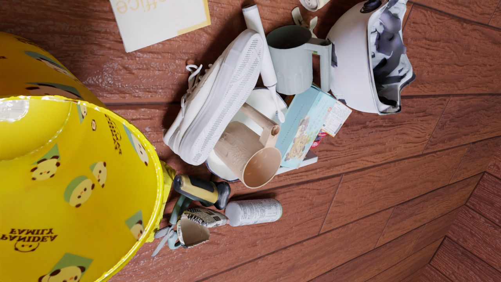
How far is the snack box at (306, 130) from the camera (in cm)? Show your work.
Edges: (323, 91), (281, 167)
Physical size ≈ 17.9 cm
Size in pixels = √((323 - 281)² + (167 - 91)²) = 87 px
Focal length ≈ 360 px
Distance from the camera = focal length × physical size / size in pixels = 360 × 17.9 / 87 = 74.1 cm
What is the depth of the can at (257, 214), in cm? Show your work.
Edges: (224, 214), (282, 208)
Physical size ≈ 13.9 cm
Size in pixels = √((282 - 224)² + (214 - 208)²) = 58 px
Distance from the camera = focal length × physical size / size in pixels = 360 × 13.9 / 58 = 86.3 cm
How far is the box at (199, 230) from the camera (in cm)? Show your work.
Edges: (176, 222), (228, 222)
Physical size ≈ 10.2 cm
Size in pixels = 228 - 176 = 52 px
Distance from the camera = focal length × physical size / size in pixels = 360 × 10.2 / 52 = 70.6 cm
